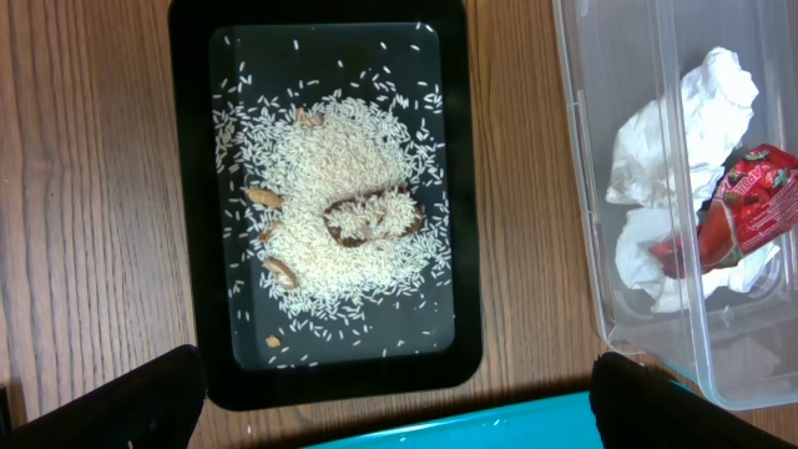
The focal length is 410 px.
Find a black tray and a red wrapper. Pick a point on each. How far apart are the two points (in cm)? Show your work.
Black tray: at (333, 25), depth ≈ 29.1 cm
Red wrapper: at (752, 216), depth ≈ 30.2 cm
Difference across the image ≈ 34.2 cm
Depth difference = 30.2 - 29.1 = 1.1 cm
Straight-line distance = √(difference across the image² + depth difference²) = √(34.2² + 1.1²) = 34.2 cm
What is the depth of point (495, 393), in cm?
32.2
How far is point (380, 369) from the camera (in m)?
0.307
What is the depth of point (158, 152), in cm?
28.3
